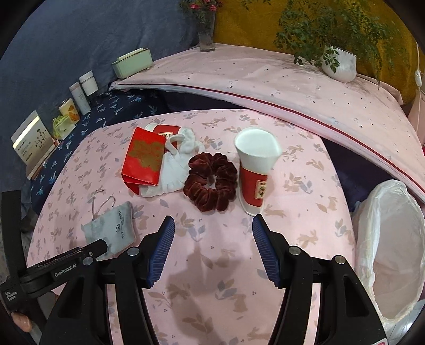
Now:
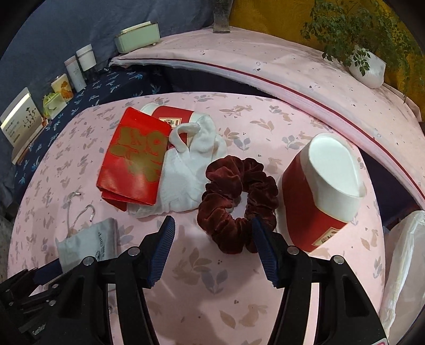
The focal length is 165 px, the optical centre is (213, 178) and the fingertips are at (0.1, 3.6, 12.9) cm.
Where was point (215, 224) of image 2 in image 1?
[194, 192]
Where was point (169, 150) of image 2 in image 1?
[165, 153]
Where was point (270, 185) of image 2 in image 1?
[229, 167]
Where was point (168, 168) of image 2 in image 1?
[165, 164]
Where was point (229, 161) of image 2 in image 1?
[202, 155]
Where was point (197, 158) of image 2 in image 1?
[184, 157]
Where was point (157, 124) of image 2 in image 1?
[156, 137]
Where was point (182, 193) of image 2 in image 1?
[175, 179]
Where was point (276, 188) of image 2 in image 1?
[234, 169]
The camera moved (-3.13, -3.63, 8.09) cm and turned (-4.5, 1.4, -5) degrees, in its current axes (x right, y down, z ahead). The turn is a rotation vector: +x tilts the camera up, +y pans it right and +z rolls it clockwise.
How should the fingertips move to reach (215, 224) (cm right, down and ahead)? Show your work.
Match in image 1: (194, 192)
Lens distortion: small
With the camera's turn undone = (194, 192) rotated by (4.5, -1.4, 5) degrees = (189, 177)
Disparity in y = 177 - 224 = -47 px
Pixels from centre = 177 - 178 = -1 px
Depth = (focal length * move down - pixels from centre * move ahead) / disparity = (165 * (-3.63) - (-1) * 8.09) / (-47) = (-598.95 - (-8.09)) / (-47) = -590.86 / (-47) = 12.6 cm
Right of the camera = (x - centre x) * depth / focal length = (215 - 213) * 12.6 / 165 = 0.2 cm
Down from the camera = (y - centre y) * depth / focal length = (224 - 178) * 12.6 / 165 = 3.5 cm
Offset = (right, down, depth) - fingertips = (0.2, 3.5, 12.6) - (0.1, 3.6, 12.9) = (0.1, -0.1, -0.3) cm
Would the fingertips close on that exact spot? yes
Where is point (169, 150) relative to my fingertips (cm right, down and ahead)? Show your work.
Match in image 1: (165, 153)
Lens distortion: small
With the camera's turn undone = (165, 153) rotated by (4.5, -1.4, 5) degrees = (163, 135)
Disparity in y = 135 - 150 = -15 px
Pixels from centre = 135 - 178 = -43 px
Depth = (focal length * move down - pixels from centre * move ahead) / disparity = (165 * (-3.63) - (-43) * 8.09) / (-15) = (-598.95 - (-347.87)) / (-15) = -251.08 / (-15) = 16.7 cm
Right of the camera: about -4.6 cm
Down from the camera: about -2.9 cm
Offset = (right, down, depth) - fingertips = (-4.6, -2.9, 16.7) - (0.1, 3.6, 12.9) = (-4.7, -6.5, 3.8) cm
Would the fingertips close on that exact spot? no
